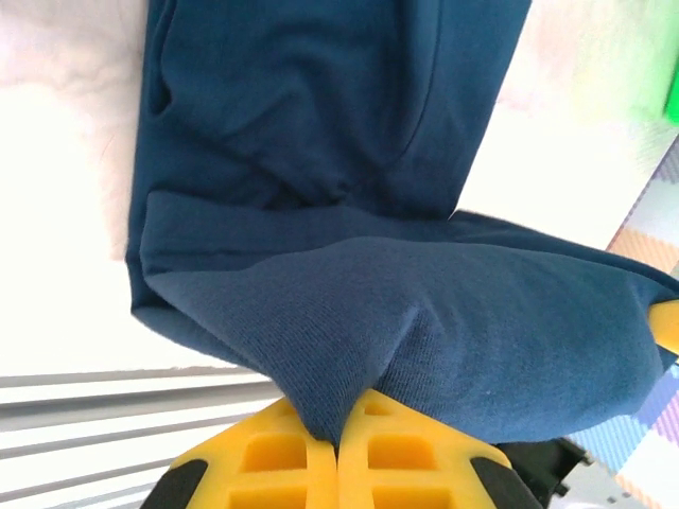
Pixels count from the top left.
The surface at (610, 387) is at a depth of 5.7 in.
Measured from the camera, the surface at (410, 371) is 3.9 in away.
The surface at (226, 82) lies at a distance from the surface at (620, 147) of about 19.6 in.
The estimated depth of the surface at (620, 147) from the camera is 19.1 in.
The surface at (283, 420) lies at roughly 3.0 in from the camera.
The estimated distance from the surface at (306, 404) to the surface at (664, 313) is 7.1 in.
